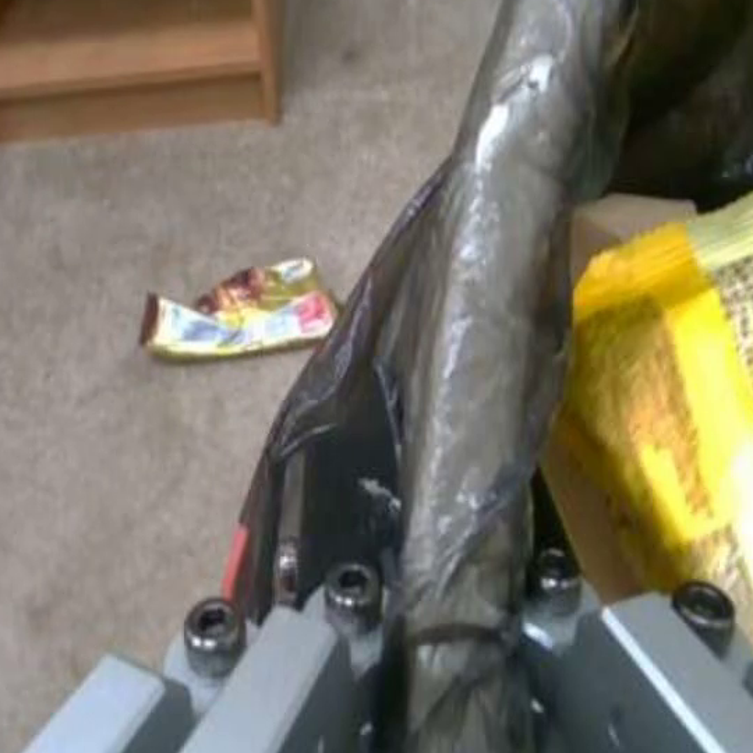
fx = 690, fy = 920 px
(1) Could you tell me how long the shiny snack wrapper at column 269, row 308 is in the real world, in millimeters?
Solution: 188 mm
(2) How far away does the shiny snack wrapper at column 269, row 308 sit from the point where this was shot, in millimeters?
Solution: 679 mm
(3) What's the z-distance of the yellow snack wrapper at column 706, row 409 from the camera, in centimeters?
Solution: 15.2 cm
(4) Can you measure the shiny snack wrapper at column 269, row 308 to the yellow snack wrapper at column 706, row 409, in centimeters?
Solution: 55.0 cm
